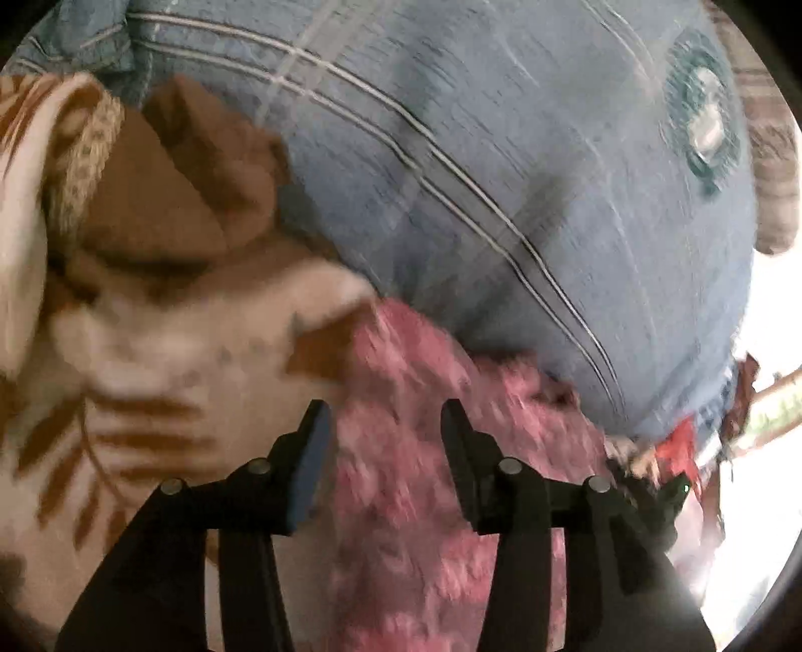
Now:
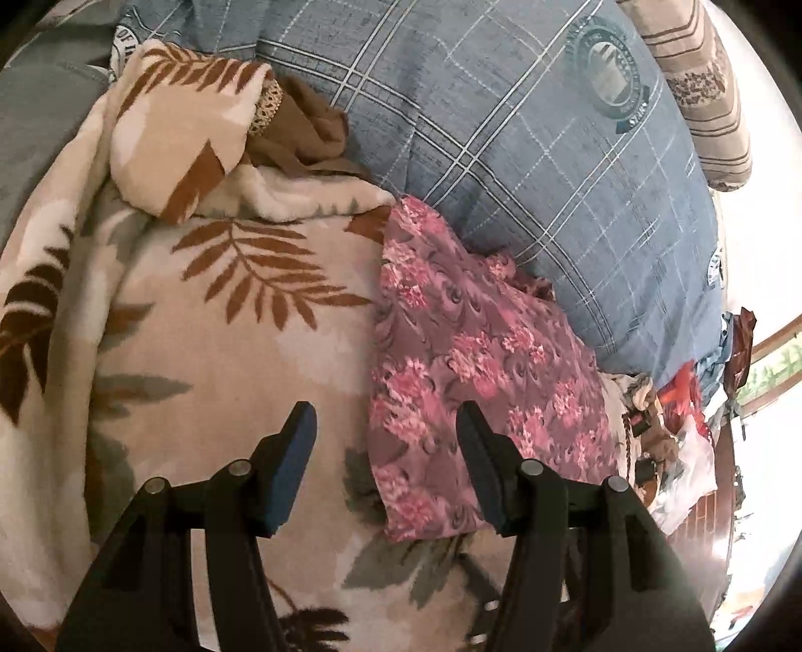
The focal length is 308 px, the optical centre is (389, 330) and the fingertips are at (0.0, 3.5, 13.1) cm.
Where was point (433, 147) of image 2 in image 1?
[451, 212]
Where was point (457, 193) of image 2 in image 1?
[479, 288]
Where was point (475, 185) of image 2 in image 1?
[510, 279]
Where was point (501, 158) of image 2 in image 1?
[559, 237]
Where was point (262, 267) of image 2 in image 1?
[137, 486]
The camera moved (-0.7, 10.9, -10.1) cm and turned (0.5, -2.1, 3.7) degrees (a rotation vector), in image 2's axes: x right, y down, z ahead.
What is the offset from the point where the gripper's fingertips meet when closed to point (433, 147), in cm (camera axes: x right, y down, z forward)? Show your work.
Same point in image 1: (451, 212)
Lens distortion: too large to triangulate
Estimated depth ~ 24.8 cm
Right of the camera ~ 4.1 cm
Down from the camera ~ -17.0 cm
From the fingertips = (right, down, depth) - fingertips = (4.1, -17.0, 24.8) - (0.0, 3.5, 13.1) = (4.1, -20.5, 11.7) cm
Would closing now pinch that exact spot? no
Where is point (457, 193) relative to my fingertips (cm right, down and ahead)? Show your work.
Same point in image 1: (479, 288)
Lens distortion: too large to triangulate
Estimated depth ~ 28.6 cm
Right of the camera ~ 6.9 cm
Down from the camera ~ -13.9 cm
From the fingertips = (right, down, depth) - fingertips = (6.9, -13.9, 28.6) - (0.0, 3.5, 13.1) = (6.9, -17.4, 15.5) cm
Would closing now pinch that exact spot? no
